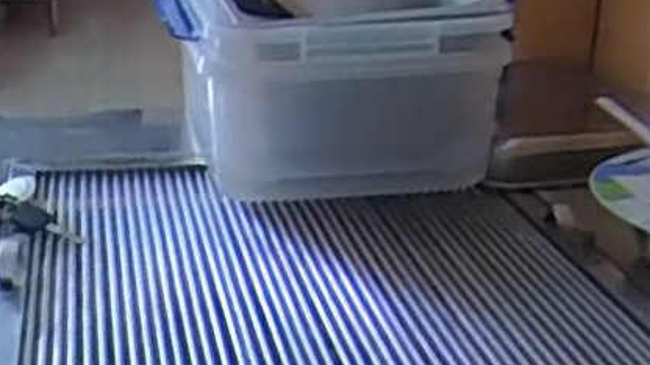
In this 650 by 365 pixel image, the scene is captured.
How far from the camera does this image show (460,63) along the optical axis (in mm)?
993

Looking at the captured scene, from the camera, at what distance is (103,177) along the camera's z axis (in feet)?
3.486

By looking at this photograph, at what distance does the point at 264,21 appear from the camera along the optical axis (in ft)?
3.219

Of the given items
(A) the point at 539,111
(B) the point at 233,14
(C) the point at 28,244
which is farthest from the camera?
(A) the point at 539,111

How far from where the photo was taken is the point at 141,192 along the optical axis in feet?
3.538

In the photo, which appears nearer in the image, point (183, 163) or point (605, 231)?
point (605, 231)

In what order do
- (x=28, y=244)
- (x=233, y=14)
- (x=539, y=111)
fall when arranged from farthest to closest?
(x=539, y=111), (x=233, y=14), (x=28, y=244)

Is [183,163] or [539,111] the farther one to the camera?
[539,111]

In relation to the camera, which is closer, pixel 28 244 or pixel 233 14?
pixel 28 244

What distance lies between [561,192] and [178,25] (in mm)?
419

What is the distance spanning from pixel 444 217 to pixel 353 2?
1.264 feet

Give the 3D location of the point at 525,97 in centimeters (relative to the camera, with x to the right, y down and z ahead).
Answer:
(26.6, -11.3, 143.1)

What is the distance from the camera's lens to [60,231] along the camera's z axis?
0.908m

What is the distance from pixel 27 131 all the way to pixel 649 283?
77.2 centimetres

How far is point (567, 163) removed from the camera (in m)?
1.086

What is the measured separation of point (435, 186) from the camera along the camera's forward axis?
1.059 metres

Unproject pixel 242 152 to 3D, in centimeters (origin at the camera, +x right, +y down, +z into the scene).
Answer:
(-7.8, -2.9, 100.2)

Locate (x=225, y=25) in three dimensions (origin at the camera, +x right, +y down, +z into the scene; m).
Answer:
(-0.091, -0.143, 0.969)

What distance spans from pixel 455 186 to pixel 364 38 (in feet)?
0.632

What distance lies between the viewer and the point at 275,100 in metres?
0.971

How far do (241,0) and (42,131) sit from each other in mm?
417

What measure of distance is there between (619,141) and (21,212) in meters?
0.596

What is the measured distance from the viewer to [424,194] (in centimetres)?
106.0
